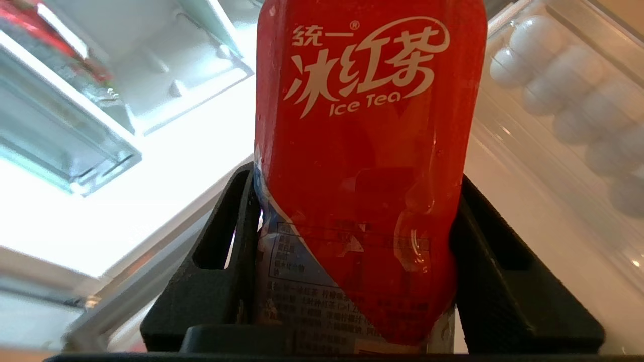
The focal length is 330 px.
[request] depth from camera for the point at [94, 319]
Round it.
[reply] Around 32 centimetres
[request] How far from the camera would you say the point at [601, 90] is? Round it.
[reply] Around 23 centimetres
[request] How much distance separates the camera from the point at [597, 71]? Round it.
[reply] Around 23 centimetres
